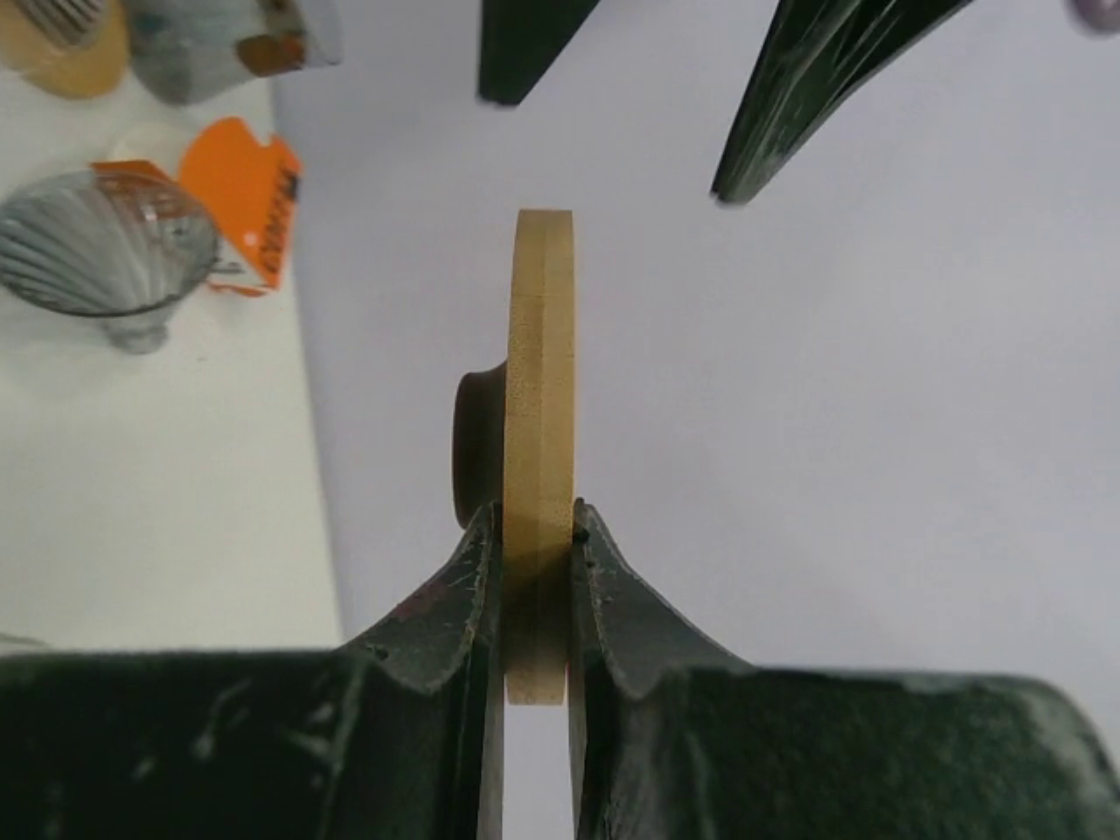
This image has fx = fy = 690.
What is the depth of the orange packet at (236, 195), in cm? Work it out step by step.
True span ~ 12.2 cm
Edges: (221, 290), (247, 127)
Apparent span = sqrt((247 - 221)**2 + (290 - 127)**2) = 165 px
Depth = focal length * true span / apparent span = 690 * 12.2 / 165 = 51.0 cm
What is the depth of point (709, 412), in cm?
64.2
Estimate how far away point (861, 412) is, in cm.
62.7
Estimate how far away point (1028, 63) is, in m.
0.59
